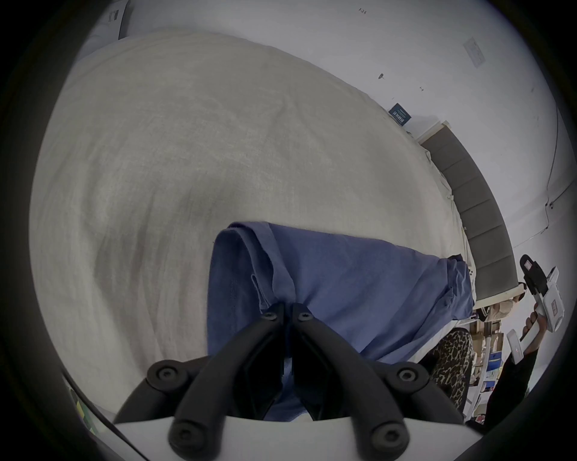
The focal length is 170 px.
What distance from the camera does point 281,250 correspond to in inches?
5.09

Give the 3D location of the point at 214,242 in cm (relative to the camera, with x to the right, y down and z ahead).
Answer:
(-5.2, 0.8, 11.1)

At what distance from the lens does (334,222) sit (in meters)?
0.176

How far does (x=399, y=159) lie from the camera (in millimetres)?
400

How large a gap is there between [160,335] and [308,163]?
215 mm

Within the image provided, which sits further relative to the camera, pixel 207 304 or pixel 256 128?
pixel 256 128

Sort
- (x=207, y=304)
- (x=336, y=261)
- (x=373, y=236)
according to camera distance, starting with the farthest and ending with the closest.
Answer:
(x=373, y=236) > (x=336, y=261) > (x=207, y=304)

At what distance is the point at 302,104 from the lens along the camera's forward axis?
0.800 ft

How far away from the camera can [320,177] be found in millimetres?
191

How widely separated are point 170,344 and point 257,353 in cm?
6.7

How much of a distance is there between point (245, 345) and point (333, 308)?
0.097 m

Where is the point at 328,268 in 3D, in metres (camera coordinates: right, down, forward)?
(0.034, 0.033, 0.143)

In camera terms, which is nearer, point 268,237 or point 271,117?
point 268,237

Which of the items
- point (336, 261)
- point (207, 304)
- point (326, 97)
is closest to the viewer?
point (207, 304)

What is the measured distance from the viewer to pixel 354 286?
0.153 m

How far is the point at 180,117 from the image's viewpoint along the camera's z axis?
0.132 metres

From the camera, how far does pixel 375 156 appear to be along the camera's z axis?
30.4 cm

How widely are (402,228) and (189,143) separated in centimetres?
33.0

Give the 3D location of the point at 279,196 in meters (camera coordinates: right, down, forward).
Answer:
(-0.009, -0.032, 0.154)

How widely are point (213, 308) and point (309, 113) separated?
299 millimetres

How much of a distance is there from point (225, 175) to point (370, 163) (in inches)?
10.42

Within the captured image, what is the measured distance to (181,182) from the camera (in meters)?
0.115

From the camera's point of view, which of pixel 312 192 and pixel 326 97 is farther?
pixel 326 97
